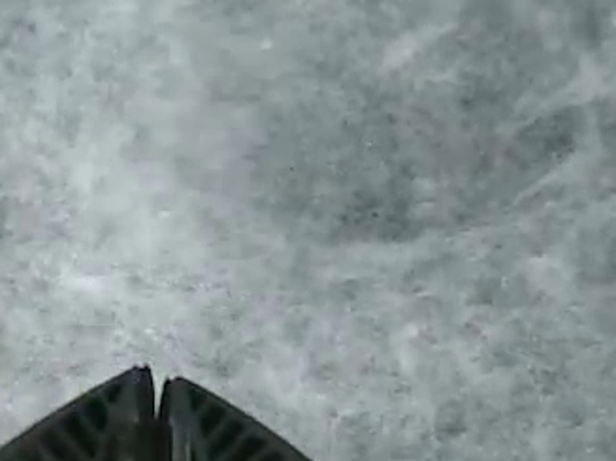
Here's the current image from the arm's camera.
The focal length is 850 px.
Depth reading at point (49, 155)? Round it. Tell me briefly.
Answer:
15 cm from the camera.
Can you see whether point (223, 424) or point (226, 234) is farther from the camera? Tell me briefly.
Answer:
Farther: point (226, 234)
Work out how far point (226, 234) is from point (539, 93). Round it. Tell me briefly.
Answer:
About 6 cm.
